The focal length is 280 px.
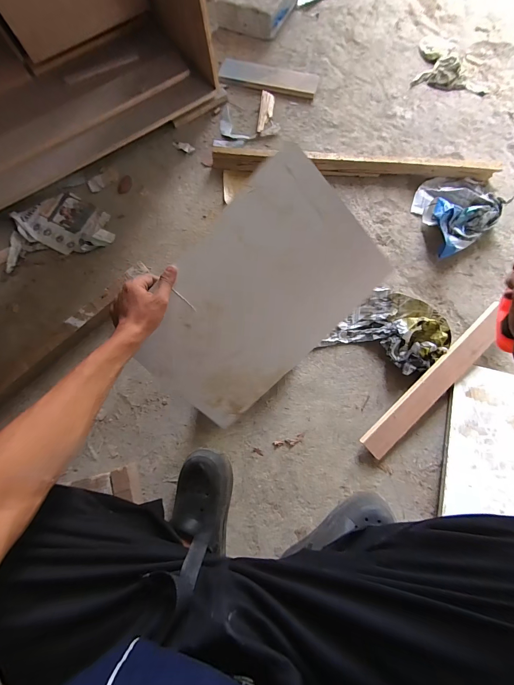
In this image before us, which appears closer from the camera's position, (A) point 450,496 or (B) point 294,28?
(A) point 450,496

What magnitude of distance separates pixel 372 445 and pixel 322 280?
0.394m

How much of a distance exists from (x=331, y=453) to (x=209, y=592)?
0.383m

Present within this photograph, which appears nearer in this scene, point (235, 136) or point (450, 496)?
point (450, 496)

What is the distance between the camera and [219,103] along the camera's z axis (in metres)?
0.898

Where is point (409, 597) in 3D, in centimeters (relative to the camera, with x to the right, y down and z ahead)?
(15.6, 26.1, 29.1)

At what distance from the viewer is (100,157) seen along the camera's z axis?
859 mm

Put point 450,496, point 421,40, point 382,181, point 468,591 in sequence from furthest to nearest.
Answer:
1. point 421,40
2. point 382,181
3. point 450,496
4. point 468,591

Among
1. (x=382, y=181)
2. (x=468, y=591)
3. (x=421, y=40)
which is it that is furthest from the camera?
(x=421, y=40)

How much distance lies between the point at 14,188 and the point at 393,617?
122.2 cm

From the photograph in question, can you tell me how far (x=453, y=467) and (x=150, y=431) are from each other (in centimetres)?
68.1

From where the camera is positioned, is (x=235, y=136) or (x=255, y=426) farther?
(x=235, y=136)

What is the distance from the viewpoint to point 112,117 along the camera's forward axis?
0.852 m

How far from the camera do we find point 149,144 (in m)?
0.878

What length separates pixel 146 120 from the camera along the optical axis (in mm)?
873

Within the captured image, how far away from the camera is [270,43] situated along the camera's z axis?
3.158ft

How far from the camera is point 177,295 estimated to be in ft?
1.505

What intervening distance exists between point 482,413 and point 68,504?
79.3cm

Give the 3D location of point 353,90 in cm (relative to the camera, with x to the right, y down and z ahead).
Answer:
(30.4, -79.6, 89.5)

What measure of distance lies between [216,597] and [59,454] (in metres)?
0.255

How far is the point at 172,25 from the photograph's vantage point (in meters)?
0.859

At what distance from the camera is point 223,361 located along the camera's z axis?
19.93 inches

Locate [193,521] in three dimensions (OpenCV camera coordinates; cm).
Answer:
(-12.3, 34.6, 54.8)
